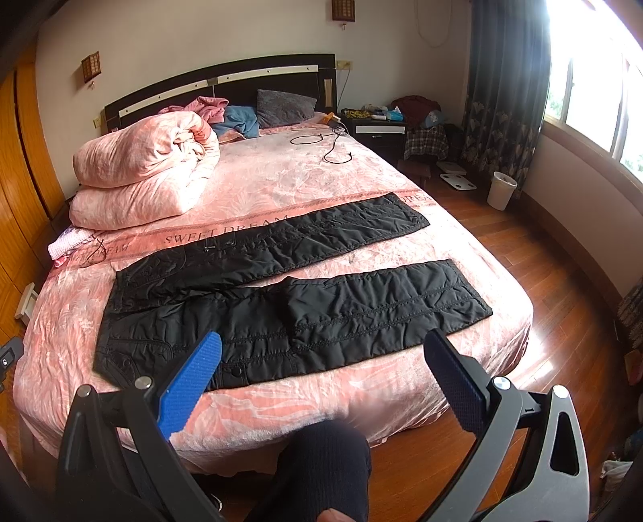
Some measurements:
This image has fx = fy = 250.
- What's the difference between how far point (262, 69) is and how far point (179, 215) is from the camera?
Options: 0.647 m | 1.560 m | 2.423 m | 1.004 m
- 0.647 m
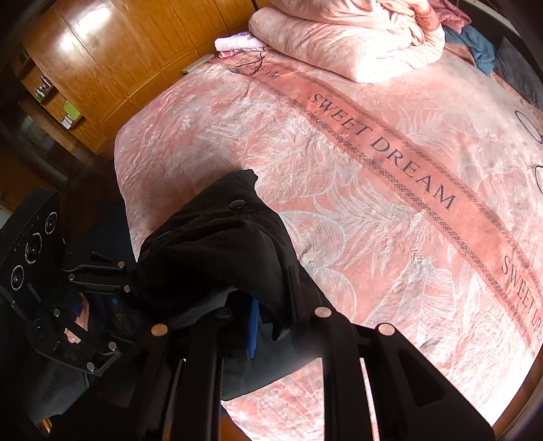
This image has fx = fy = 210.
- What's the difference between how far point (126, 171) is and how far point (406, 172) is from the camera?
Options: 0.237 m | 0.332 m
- 0.237 m
